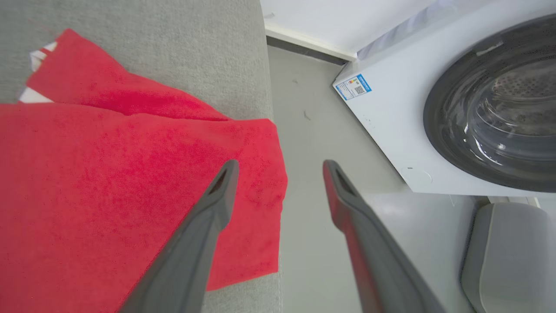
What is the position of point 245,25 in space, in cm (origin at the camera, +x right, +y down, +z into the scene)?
(-3.3, -13.8, 22.9)

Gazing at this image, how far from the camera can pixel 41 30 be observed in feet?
0.434

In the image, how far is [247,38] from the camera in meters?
0.227

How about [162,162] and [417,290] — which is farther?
[162,162]

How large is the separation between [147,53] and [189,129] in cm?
7.4

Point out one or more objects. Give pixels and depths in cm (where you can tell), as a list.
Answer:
- white washing machine (390,113)
- floor (312,130)
- small label (352,86)
- table (173,34): 18.2 cm
- garment (108,174): 13.3 cm

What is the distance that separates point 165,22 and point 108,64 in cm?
6.8

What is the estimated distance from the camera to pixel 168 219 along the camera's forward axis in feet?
0.489

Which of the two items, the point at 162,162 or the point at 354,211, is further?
the point at 162,162

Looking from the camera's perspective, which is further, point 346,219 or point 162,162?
point 162,162

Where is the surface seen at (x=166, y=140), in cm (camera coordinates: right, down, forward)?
(-7.7, -0.9, 14.8)

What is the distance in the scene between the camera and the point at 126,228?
0.137m

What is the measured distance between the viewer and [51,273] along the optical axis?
111mm

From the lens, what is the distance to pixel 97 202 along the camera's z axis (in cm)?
12.9

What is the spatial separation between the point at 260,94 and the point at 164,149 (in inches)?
4.54

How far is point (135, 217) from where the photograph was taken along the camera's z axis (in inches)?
5.52

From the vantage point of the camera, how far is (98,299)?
0.124 meters

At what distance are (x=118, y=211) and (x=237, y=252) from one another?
0.089m
